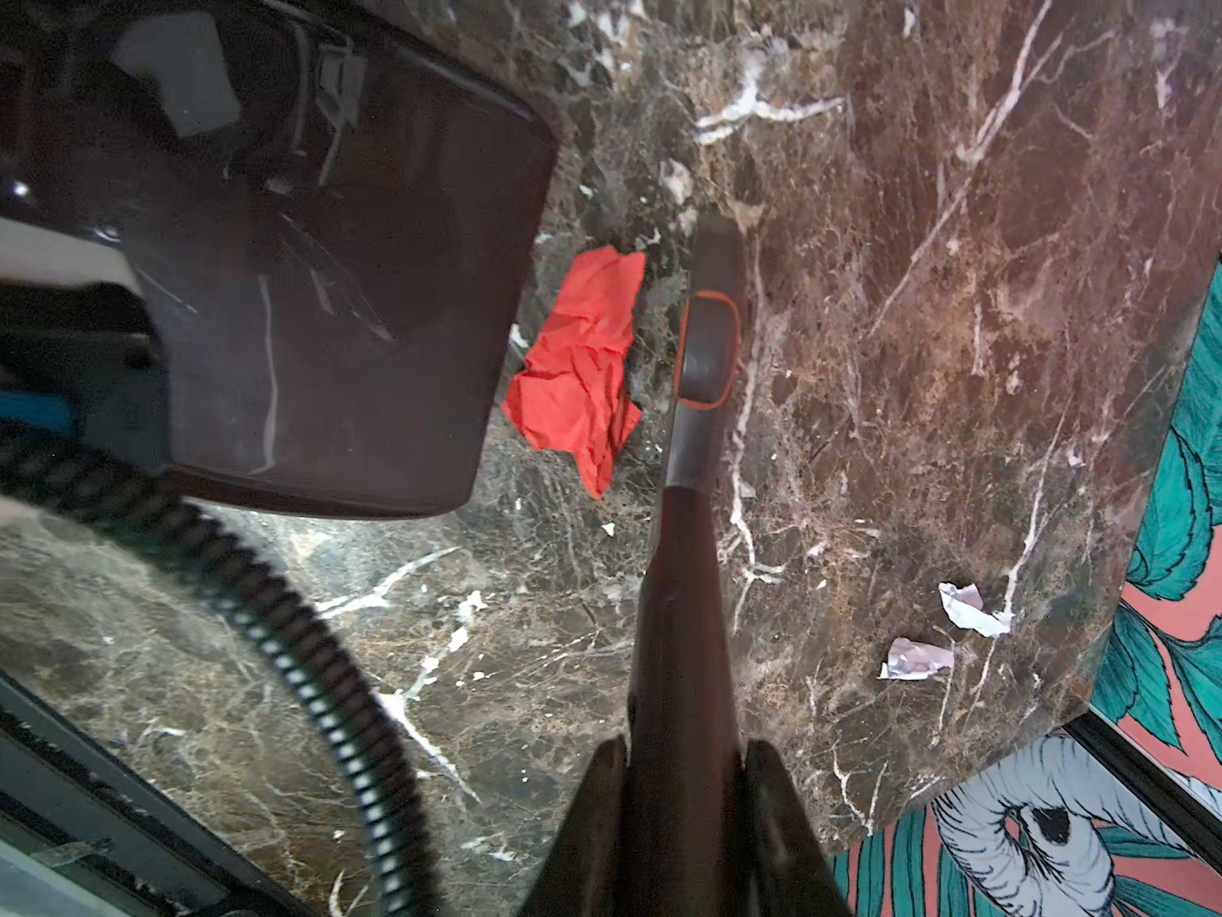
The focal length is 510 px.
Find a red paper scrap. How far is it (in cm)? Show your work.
Pixel: (571, 412)
Opposite edges: (553, 448), (643, 254)
Apparent size = sqrt((643 - 553)^2 + (448 - 254)^2) = 214 px
Real size ≈ 9.3 cm
Depth = focal length * real size / apparent size = 510 * 9.3 / 214 = 22.2 cm
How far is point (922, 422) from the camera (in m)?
0.328
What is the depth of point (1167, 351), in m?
0.378
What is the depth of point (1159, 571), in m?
0.510
